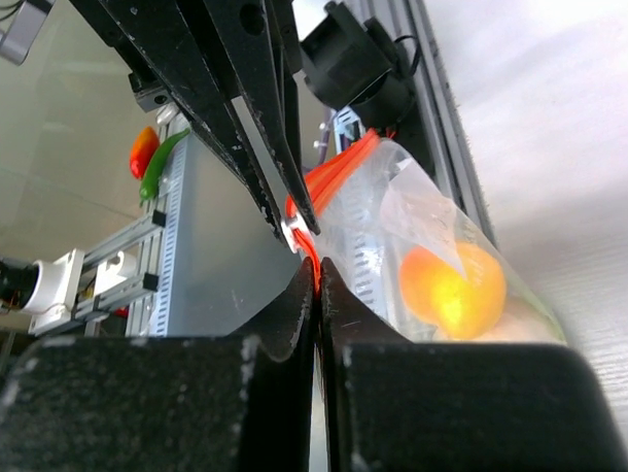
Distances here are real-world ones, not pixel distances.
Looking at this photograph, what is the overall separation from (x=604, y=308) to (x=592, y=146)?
139mm

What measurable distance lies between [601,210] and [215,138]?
31.2cm

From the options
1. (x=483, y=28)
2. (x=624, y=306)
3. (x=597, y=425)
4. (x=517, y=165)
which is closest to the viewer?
(x=597, y=425)

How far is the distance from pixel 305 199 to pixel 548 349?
0.444ft

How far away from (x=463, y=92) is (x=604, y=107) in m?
0.141

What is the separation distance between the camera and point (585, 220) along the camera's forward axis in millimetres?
319

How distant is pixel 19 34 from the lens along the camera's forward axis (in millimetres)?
523

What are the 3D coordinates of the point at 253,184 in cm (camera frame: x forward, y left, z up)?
(15.9, 2.4, 2.0)

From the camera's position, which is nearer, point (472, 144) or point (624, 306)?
point (624, 306)

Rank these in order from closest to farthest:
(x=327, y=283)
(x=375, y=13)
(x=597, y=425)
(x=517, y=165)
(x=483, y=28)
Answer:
(x=597, y=425), (x=327, y=283), (x=517, y=165), (x=483, y=28), (x=375, y=13)

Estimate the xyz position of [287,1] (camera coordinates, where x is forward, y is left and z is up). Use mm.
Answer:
(171, 11, 100)

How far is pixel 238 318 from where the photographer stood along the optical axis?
1.750 feet

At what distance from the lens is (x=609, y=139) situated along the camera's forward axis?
33.0 cm

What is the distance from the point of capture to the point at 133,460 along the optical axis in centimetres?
2.8

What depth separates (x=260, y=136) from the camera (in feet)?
0.520

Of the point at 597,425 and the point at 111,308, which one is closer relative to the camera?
the point at 597,425

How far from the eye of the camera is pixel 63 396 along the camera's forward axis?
32mm

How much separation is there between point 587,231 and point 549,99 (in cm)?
14.0

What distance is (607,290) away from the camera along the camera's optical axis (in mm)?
293

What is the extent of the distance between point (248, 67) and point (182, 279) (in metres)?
0.560

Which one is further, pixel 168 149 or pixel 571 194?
pixel 168 149

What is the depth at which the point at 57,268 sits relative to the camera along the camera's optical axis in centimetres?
73.8

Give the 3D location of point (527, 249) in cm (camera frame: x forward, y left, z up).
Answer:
(33.9, -18.2, -1.2)
